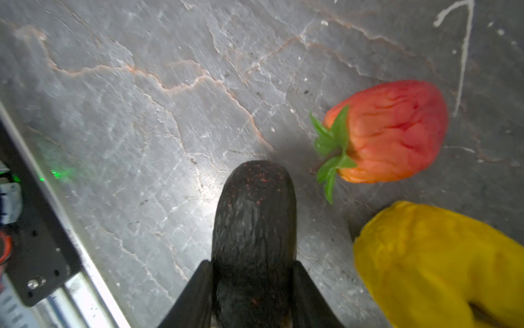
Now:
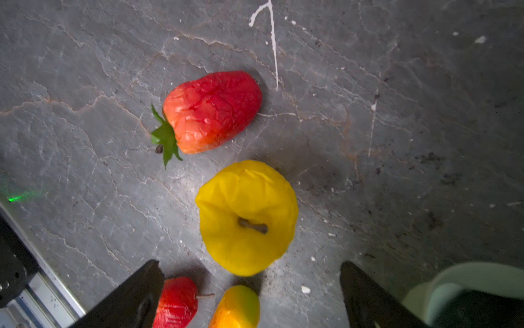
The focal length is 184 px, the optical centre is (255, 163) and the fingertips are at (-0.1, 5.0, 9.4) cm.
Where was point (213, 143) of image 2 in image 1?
[403, 178]
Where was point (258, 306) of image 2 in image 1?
out of view
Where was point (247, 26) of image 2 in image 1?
[431, 25]
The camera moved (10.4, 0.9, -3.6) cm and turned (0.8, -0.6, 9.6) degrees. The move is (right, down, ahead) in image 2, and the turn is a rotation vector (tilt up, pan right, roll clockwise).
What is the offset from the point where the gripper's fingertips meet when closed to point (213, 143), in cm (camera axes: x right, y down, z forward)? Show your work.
Match in image 1: (403, 178)
Lens distortion: small
Corrected for the turn = (403, 178) rotated by (-0.8, 0.6, -9.6) degrees = (407, 155)
Parallax in x = 407 - 213 = 194 px
Pixels from centre = 407 - 255 = 152 px
Depth = (focal length * move right - pixels from centre * move ahead) / parallax = (184 * 10.4 - 152 * (-3.6)) / 194 = (1913.6 - (-547.2)) / 194 = 2460.8 / 194 = 12.7 cm
Right of the camera = (x - centre x) * depth / focal length = (213 - 255) * 12.7 / 184 = -2.9 cm
Down from the camera = (y - centre y) * depth / focal length = (143 - 163) * 12.7 / 184 = -1.4 cm
Offset = (right, down, depth) - fingertips = (-2.9, -1.4, 12.7) - (-0.1, 5.0, 9.4) = (-2.8, -6.4, 3.3) cm
Between the fingers? no
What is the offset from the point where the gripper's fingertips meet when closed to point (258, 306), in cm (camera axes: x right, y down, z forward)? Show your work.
Match in image 1: out of view, so can't triangulate
Depth by eye ~ 15.8 cm
Right of the camera ~ 0.3 cm
Down from the camera ~ 11.5 cm
Offset = (right, down, depth) - fingertips = (0.3, 11.5, 15.8) - (-0.1, 5.0, 9.4) = (0.4, 6.5, 6.4) cm
Between the fingers? no
